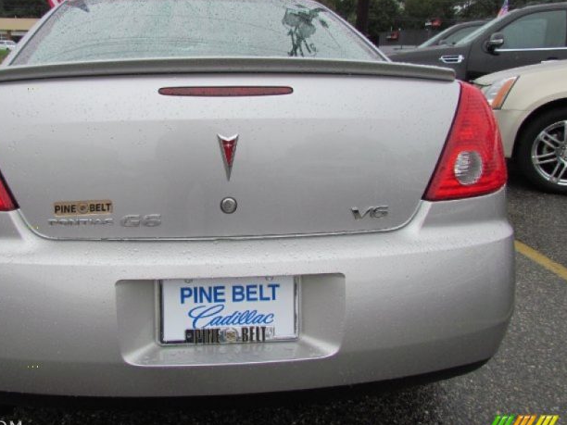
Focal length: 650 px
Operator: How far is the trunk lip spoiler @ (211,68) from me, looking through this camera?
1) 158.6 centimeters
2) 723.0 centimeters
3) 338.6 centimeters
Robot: 1
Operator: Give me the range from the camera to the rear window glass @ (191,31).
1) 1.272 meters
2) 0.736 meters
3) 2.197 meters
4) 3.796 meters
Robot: 3
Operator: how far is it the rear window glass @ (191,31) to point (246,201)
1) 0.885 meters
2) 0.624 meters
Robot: 1
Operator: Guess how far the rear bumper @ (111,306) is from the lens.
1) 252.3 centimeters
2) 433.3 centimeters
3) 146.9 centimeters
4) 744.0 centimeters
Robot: 3
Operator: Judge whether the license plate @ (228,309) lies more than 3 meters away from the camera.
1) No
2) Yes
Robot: 1
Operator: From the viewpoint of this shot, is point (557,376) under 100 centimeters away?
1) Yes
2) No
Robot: 2
